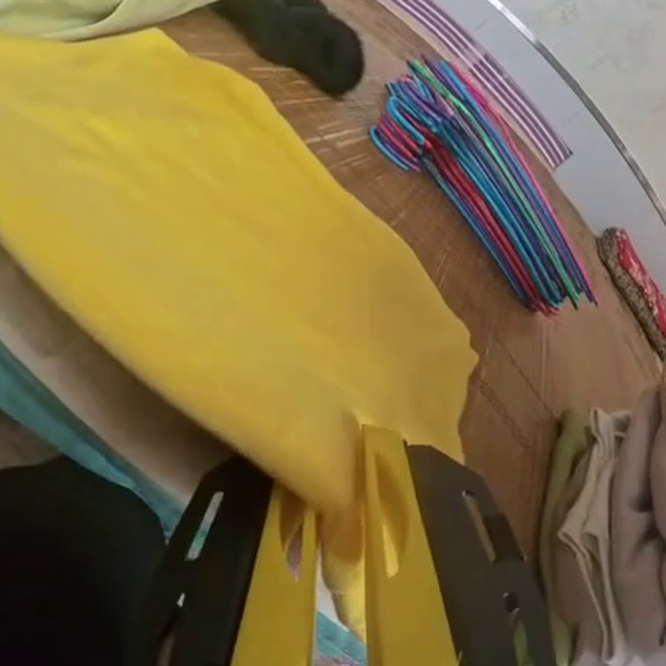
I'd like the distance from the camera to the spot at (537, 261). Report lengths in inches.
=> 22.9in
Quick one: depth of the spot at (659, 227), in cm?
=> 178.0cm
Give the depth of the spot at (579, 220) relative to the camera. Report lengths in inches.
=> 74.4in
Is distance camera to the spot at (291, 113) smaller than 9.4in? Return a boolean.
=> False
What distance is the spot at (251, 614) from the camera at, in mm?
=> 60mm
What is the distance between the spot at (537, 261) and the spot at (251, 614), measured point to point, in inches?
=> 24.8in
